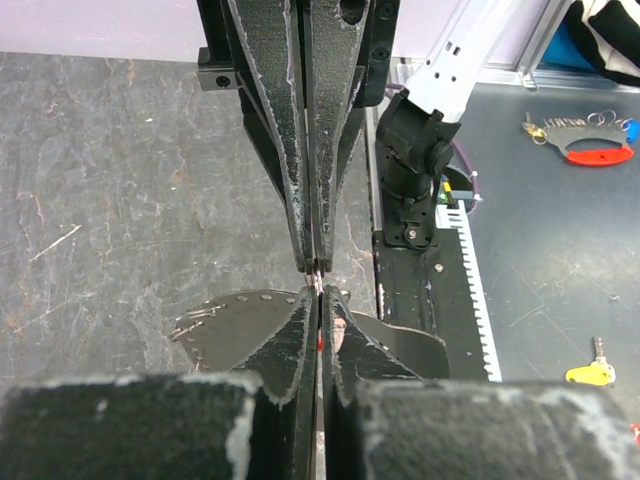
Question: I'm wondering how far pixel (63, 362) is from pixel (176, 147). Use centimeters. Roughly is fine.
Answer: 32 centimeters

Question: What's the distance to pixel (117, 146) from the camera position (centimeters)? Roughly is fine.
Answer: 62 centimeters

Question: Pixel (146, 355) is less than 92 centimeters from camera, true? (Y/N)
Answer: Y

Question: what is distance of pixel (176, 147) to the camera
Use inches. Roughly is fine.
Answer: 25 inches

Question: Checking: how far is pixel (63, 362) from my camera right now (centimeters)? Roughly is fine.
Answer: 45 centimeters

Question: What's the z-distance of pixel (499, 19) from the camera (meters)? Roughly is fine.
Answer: 0.41 meters

